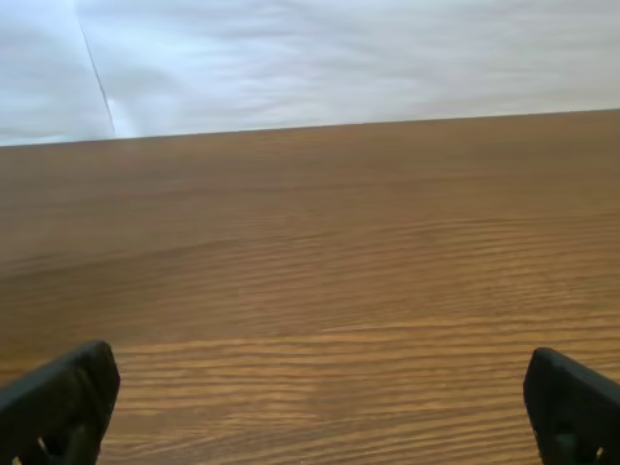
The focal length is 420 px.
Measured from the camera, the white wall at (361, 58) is 0.577 m away.
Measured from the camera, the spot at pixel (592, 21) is 0.567 m away.
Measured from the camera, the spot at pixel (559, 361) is 0.089 m away.
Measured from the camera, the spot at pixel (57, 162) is 0.563 m away.
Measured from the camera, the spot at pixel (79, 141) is 0.614 m away.
